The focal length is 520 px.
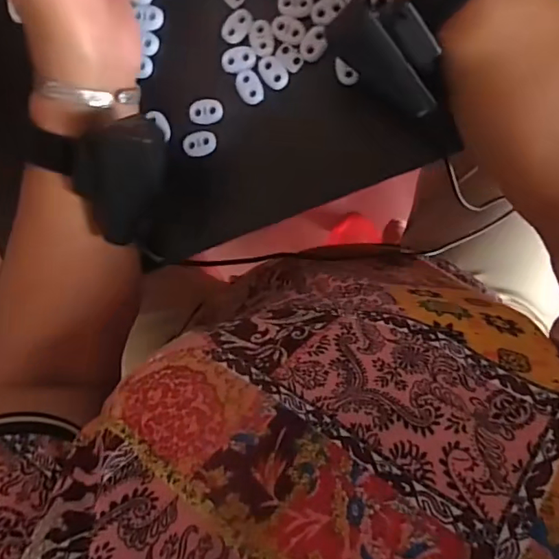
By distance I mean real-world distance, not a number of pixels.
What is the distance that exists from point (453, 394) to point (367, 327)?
0.203 feet

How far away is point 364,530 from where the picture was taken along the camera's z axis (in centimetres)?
19.7

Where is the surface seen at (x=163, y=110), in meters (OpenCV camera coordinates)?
(-0.079, -0.115, 0.355)

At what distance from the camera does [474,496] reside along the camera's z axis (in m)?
0.193

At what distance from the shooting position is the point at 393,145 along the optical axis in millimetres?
357

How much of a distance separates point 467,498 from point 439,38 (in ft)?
0.729

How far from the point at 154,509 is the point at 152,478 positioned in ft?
0.045

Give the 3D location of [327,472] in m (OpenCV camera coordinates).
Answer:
(0.020, 0.080, 0.214)

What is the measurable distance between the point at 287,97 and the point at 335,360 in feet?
0.718

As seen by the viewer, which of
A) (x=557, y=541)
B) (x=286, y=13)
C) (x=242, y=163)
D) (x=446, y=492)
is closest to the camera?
(x=557, y=541)

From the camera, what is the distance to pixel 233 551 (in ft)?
0.644

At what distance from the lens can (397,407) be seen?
9.16 inches

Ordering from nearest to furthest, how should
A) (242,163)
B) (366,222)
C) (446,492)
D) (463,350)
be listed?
(446,492) < (463,350) < (242,163) < (366,222)

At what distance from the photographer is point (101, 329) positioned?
0.349m

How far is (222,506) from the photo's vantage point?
0.684 feet

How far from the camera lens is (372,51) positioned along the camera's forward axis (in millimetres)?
279

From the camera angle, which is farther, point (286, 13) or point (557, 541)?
point (286, 13)

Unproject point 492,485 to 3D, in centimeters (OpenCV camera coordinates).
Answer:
(7.9, 7.7, 19.3)

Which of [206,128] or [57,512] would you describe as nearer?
[57,512]

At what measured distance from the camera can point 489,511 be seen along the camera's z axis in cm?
18.6

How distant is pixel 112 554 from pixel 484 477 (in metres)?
0.143

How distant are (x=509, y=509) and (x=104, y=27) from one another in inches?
11.59

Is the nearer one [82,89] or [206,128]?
[82,89]
